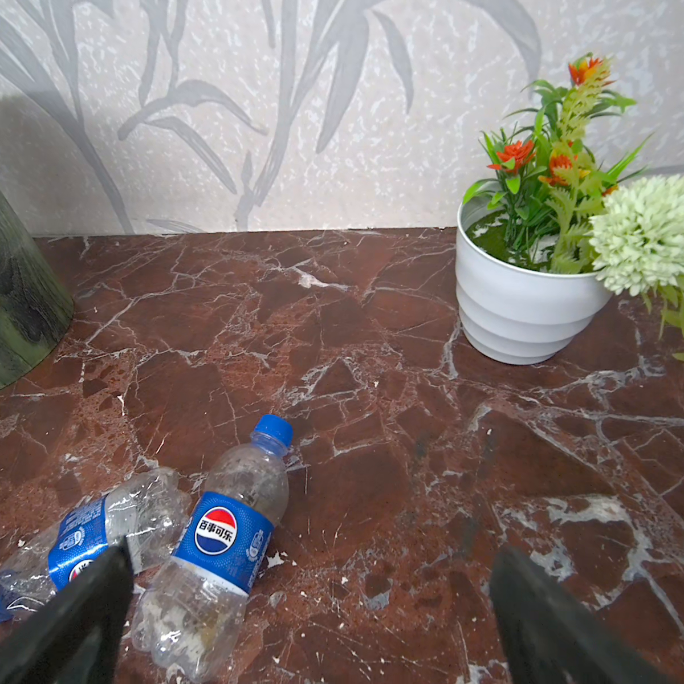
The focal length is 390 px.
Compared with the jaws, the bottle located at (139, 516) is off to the left.
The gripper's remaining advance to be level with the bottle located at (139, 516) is 13.2 centimetres.
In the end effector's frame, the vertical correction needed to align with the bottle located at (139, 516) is 13.7 centimetres down.
